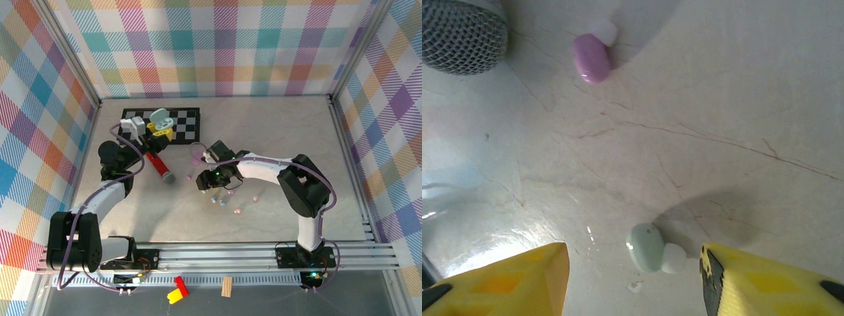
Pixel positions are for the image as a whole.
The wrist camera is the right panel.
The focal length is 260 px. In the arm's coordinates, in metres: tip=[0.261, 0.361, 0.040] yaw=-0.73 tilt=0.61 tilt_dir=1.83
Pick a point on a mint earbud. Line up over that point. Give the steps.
Mint earbud: at (646, 247)
Going straight down, the gripper lands at: (660, 232)
Gap right in the picture ≈ -0.005 m
Gap up in the picture ≈ -0.005 m
Picture right, in the arm's axes = (cos(yaw), sin(yaw)) = (cos(-0.73), sin(-0.73)) = (0.745, -0.667)
Picture up, in the arm's axes = (-sin(yaw), cos(yaw)) = (0.667, 0.745)
Move = gap right · picture right + gap up · picture up = -0.005 · (0.745, -0.667) + (-0.005) · (0.667, 0.745) = (-0.007, 0.000) m
New position = tip + move = (0.261, 0.361) + (-0.007, 0.000) = (0.254, 0.361) m
Distance to move = √((-0.007)² + 0.000²) = 0.007 m
Lined up to begin with (within 0.02 m)? 0.007 < 0.02, so yes
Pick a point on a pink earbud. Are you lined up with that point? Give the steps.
Pink earbud: at (591, 57)
Going straight down, the gripper lands at: (660, 232)
Gap right in the picture ≈ -0.027 m
Gap up in the picture ≈ 0.075 m
Picture right, in the arm's axes = (cos(yaw), sin(yaw)) = (cos(-0.73), sin(-0.73)) = (0.745, -0.667)
Picture up, in the arm's axes = (-sin(yaw), cos(yaw)) = (0.667, 0.745)
Move = gap right · picture right + gap up · picture up = -0.027 · (0.745, -0.667) + 0.075 · (0.667, 0.745) = (0.030, 0.074) m
New position = tip + move = (0.261, 0.361) + (0.030, 0.074) = (0.291, 0.435) m
Distance to move = √(0.030² + 0.074²) = 0.080 m
Lined up (within 0.02 m)? 0.080 ≥ 0.02, so no
